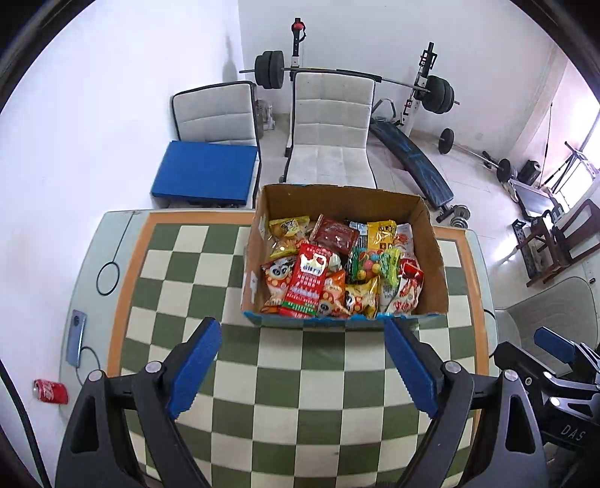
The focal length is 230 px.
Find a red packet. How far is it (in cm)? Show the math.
Location: (308, 282)
Edge pixels: (297, 317), (320, 245)
Size in pixels = √((320 - 297)² + (317 - 245)²) = 76 px
Actual size ≈ 13.9 cm
Depth = focal length × actual size / size in pixels = 230 × 13.9 / 76 = 42.1 cm
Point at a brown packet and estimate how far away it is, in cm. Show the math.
Location: (336, 233)
Edge pixels: (314, 227), (354, 246)
Size in pixels = √((354 - 314)² + (246 - 227)²) = 44 px
Actual size ≈ 8.8 cm
Depth = focal length × actual size / size in pixels = 230 × 8.8 / 44 = 46.0 cm
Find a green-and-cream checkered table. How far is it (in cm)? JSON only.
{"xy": [300, 375], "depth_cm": 38.0}
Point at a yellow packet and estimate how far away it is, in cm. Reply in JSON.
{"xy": [381, 231], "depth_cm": 47.3}
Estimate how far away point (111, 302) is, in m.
0.430
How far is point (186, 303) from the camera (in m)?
0.436
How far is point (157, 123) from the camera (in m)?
0.737
